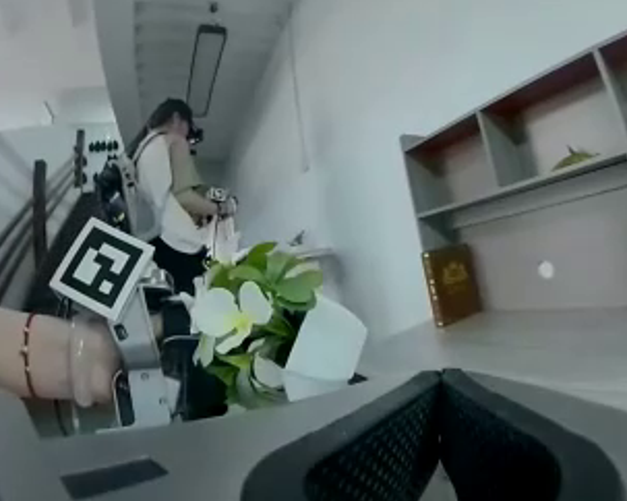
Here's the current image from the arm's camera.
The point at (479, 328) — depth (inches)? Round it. about 28 inches
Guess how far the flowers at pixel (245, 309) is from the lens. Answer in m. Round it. about 0.22 metres
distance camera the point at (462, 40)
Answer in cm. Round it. about 76 centimetres
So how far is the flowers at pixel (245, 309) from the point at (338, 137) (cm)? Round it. about 147 centimetres
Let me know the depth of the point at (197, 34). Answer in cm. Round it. about 187 centimetres
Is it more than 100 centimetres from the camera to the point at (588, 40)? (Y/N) N
